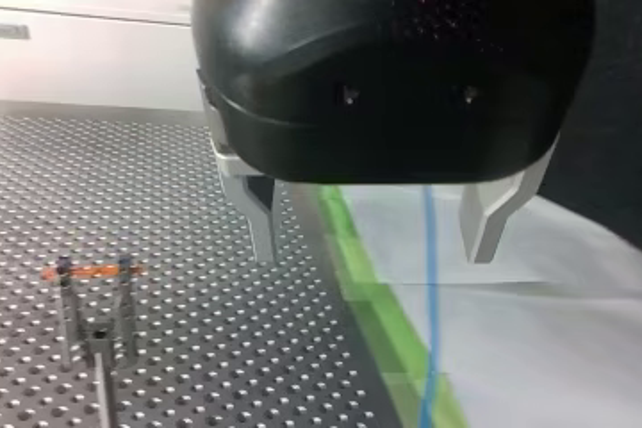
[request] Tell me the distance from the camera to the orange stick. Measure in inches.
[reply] 9.6 inches
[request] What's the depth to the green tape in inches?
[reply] 18.3 inches
